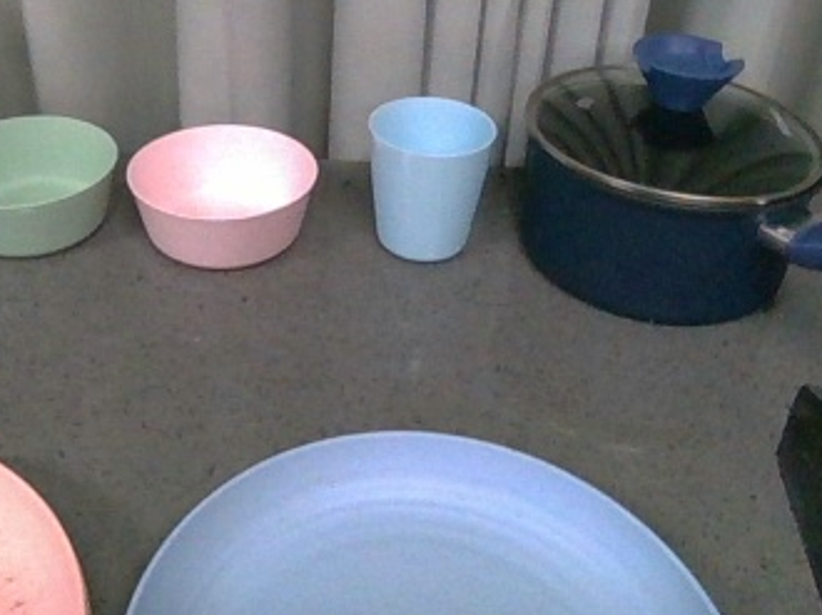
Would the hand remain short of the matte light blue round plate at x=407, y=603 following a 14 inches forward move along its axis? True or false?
false

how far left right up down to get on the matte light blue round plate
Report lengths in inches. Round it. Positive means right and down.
+2, +10

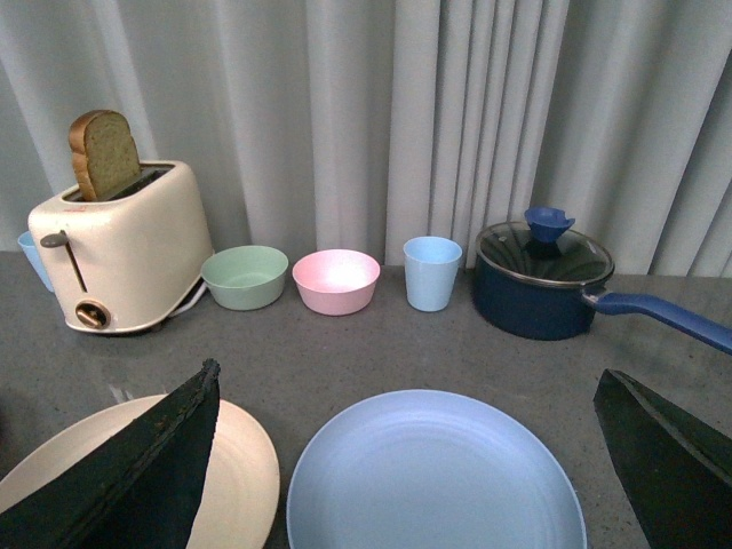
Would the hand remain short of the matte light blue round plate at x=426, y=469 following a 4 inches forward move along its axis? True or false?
true

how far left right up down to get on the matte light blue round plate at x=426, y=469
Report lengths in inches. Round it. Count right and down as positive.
+2, +10

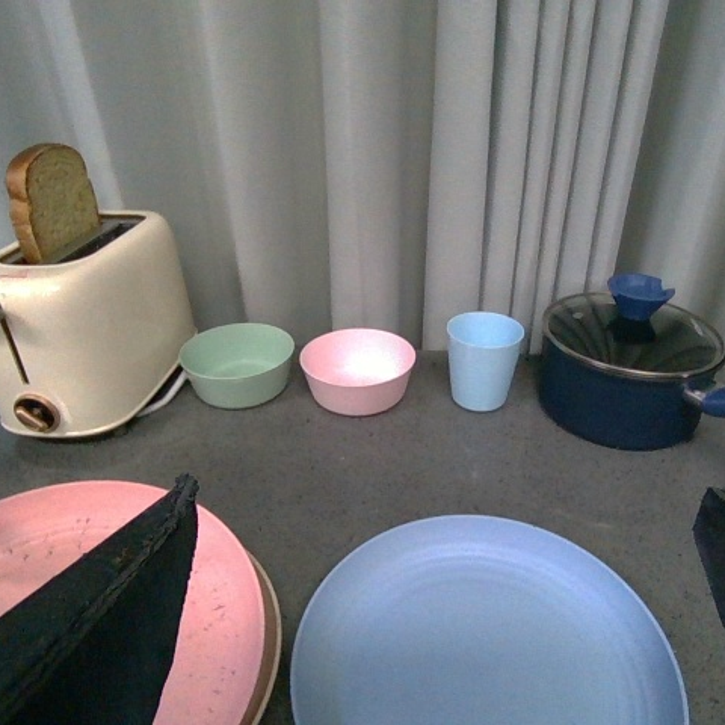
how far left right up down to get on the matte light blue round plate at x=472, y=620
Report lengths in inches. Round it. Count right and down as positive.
+2, +10

